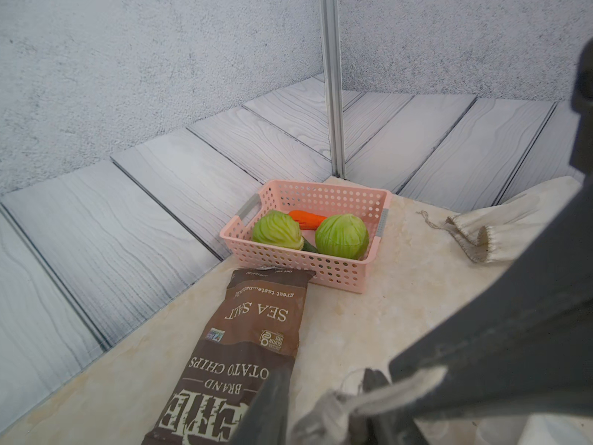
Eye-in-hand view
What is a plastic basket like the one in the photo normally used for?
It is normally used for holding, storing or carrying small items.
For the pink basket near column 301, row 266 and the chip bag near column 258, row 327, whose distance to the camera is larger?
The pink basket, it's more distant.
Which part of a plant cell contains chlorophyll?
Chlorophyll is found in the chloroplasts.
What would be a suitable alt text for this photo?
A robot gripper's view of a tabletop with a bag of chips and a basket of vegetables in the corner.
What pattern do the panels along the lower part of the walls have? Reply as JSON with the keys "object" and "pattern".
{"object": "wall panels", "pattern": "wood grain"}
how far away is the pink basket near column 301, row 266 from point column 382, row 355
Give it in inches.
Just about 6.8 in.
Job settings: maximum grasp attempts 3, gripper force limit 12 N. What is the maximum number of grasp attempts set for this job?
The maximum is set to 3 grasp attempts.
